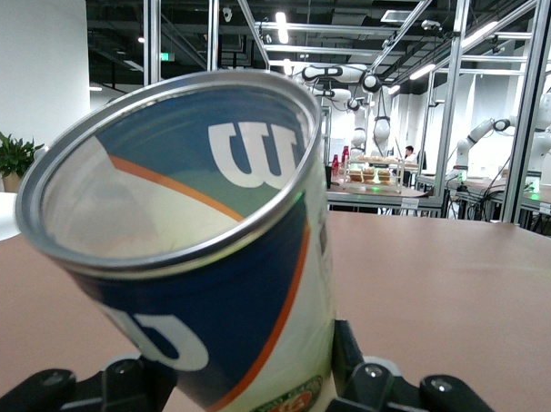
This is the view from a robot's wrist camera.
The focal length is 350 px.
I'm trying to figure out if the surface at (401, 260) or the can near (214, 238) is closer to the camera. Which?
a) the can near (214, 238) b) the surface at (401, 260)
a

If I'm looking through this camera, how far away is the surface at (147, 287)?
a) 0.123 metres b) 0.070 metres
b

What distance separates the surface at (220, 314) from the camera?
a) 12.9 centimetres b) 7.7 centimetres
b

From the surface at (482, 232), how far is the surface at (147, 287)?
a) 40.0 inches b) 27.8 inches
a

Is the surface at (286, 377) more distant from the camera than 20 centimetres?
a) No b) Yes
a

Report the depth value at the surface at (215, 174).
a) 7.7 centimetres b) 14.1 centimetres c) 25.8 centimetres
b

